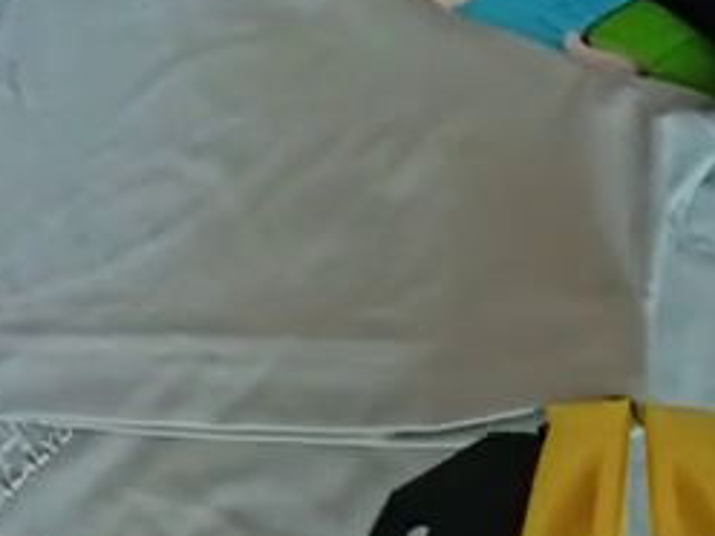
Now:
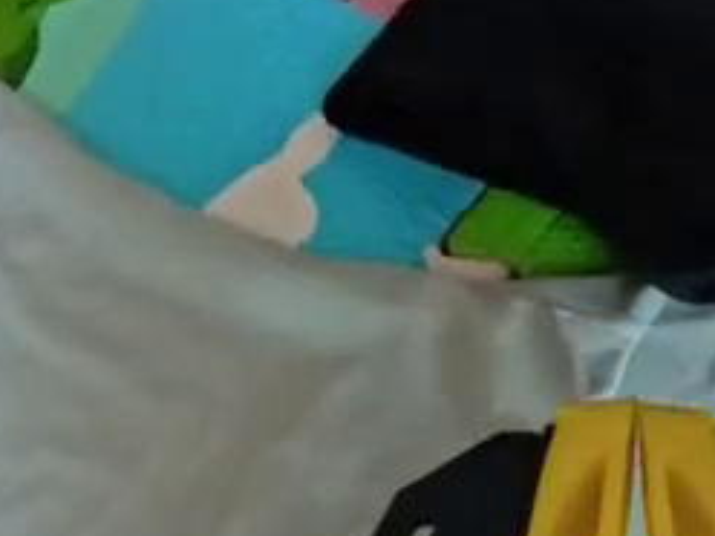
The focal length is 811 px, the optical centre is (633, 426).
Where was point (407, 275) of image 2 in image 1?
[543, 52]
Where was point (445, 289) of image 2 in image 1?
[572, 71]
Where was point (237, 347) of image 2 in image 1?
[376, 75]
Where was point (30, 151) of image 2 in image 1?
out of view
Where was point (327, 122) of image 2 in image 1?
out of view
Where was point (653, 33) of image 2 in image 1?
out of view
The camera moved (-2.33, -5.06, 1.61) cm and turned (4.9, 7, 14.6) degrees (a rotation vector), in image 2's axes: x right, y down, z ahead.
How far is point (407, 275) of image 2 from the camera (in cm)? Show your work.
In image 1: (543, 52)
Lens distortion: too large to triangulate
Depth ≈ 29.5 cm
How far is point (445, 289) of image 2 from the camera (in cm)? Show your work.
In image 1: (572, 71)
Lens distortion: too large to triangulate
Depth ≈ 29.4 cm
